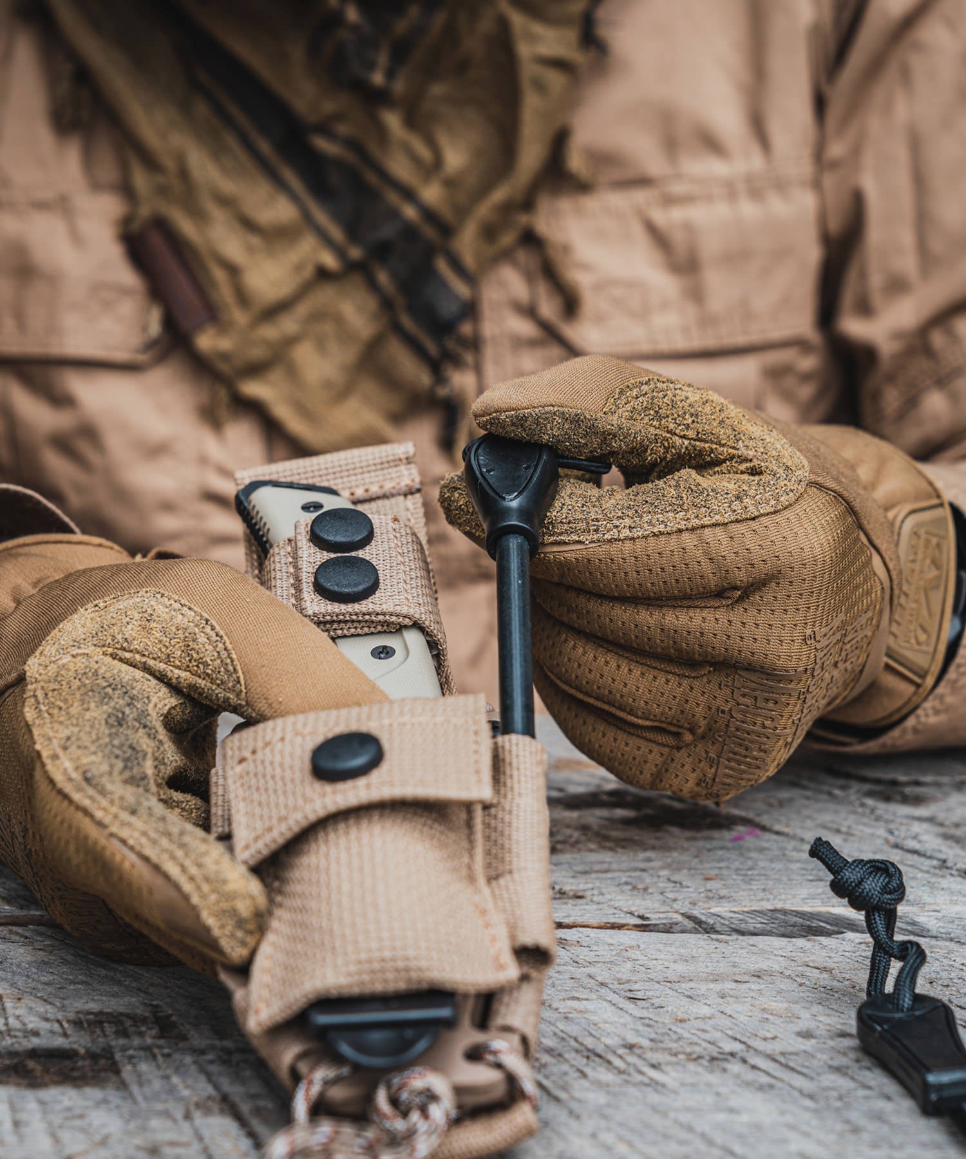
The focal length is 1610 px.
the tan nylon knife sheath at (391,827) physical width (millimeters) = 65
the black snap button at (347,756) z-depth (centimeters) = 34.3
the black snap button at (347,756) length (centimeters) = 1.5
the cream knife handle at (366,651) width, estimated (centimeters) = 3.6
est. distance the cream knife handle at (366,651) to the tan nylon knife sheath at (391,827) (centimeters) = 9.4
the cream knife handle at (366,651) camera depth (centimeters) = 42.5
